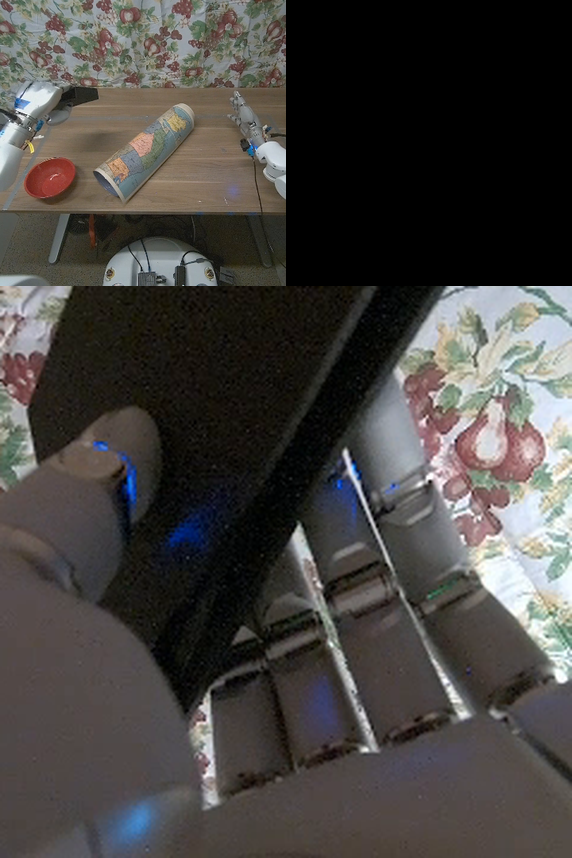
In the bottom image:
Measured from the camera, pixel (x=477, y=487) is 63.0 centimetres away.
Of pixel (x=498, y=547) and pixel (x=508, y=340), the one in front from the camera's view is pixel (x=508, y=340).
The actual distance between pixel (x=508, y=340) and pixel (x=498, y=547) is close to 21.6 centimetres.
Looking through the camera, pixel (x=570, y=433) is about 58.3 centimetres away.
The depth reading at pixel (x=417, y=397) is 59.7 centimetres.
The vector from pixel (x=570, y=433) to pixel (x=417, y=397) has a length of 16.0 centimetres.
